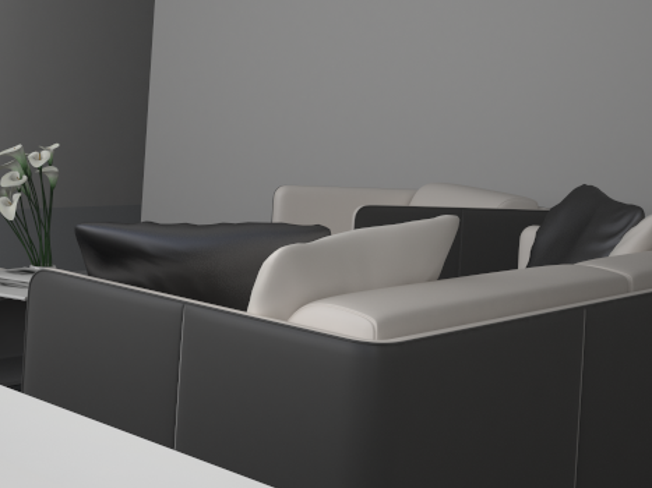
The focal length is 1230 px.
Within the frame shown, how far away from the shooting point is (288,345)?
2.22 m

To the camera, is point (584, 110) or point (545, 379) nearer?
point (545, 379)

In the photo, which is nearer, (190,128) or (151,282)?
(151,282)

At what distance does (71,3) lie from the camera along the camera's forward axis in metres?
9.58

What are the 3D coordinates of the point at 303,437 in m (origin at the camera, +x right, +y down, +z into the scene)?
(-0.04, 0.33, 2.21)

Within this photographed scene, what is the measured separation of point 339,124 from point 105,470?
683 cm

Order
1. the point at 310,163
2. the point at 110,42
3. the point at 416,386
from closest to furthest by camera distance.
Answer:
1. the point at 416,386
2. the point at 310,163
3. the point at 110,42

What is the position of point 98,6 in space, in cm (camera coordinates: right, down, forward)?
(-185, -193, 980)

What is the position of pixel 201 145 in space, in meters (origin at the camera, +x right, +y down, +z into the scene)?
(-0.83, -0.65, 8.19)

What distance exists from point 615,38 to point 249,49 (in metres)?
2.50

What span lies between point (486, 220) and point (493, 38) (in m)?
2.12

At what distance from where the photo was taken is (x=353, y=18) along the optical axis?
24.1 feet

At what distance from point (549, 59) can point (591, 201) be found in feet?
8.71

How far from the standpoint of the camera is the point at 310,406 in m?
2.20

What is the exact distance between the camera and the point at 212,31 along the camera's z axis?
318 inches

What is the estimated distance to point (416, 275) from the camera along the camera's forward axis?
2552mm

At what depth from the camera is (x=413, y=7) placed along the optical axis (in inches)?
278

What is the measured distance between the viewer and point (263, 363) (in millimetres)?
2257

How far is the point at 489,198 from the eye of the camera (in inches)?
200

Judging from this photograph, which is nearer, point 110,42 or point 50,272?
point 50,272

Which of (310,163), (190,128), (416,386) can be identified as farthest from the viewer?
(190,128)

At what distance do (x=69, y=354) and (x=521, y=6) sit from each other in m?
4.61

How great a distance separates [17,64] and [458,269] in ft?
17.8
